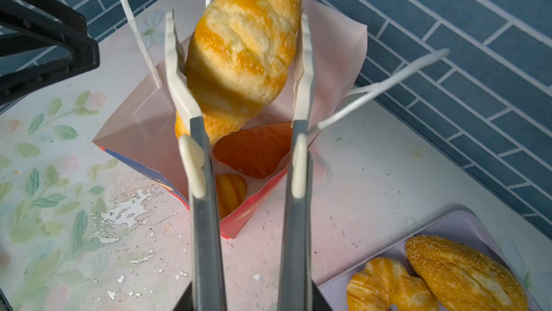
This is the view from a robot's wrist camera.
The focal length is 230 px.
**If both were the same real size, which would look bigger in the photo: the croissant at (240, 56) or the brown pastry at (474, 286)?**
the croissant

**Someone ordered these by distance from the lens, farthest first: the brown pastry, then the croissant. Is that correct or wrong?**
correct

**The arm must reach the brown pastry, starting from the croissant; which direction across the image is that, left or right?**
right

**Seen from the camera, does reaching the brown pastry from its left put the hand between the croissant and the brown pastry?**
yes

